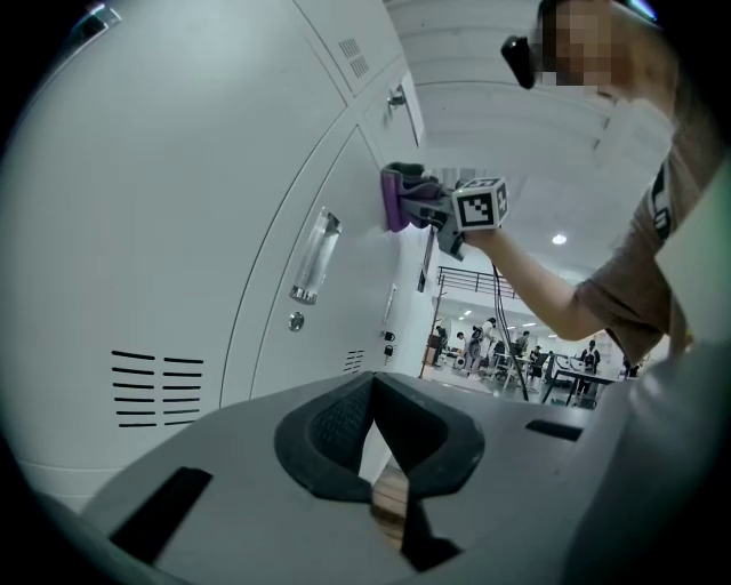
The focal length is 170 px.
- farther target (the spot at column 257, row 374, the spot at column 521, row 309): the spot at column 521, row 309
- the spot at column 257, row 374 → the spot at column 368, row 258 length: 234 millimetres
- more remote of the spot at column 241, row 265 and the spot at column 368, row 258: the spot at column 368, row 258
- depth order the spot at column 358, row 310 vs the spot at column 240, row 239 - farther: the spot at column 358, row 310
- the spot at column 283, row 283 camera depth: 155 millimetres
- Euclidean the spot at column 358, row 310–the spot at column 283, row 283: 162 millimetres
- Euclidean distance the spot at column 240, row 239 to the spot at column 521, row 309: 7301 millimetres
